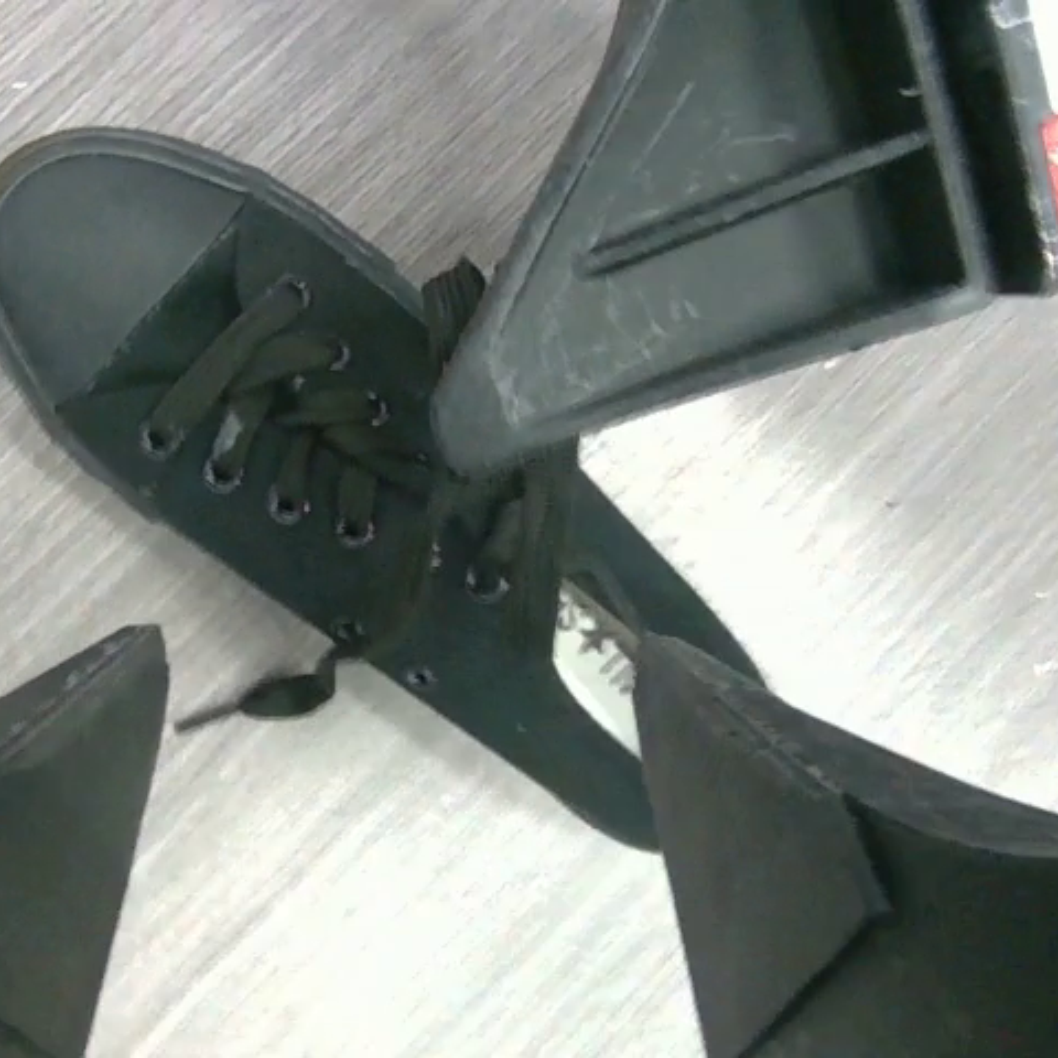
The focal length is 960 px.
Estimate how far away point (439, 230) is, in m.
0.270
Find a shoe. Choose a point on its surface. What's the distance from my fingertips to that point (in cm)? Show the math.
Where the fingertips would meet: pixel (391, 649), depth ≈ 14.9 cm
Shoe: pixel (221, 342), depth ≈ 21.6 cm
Ahead = object depth - fingertip depth = 21.6 - 14.9 = 6.7 cm
Right of the fingertips ≈ -4.0 cm
Down from the fingertips ≈ -6.1 cm
Total distance = √(ahead² + right² + down²) = √(6.7² + (-4.0)² + (-6.1)²) = 9.9 cm
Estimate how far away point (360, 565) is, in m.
0.223
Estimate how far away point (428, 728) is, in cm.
27.3
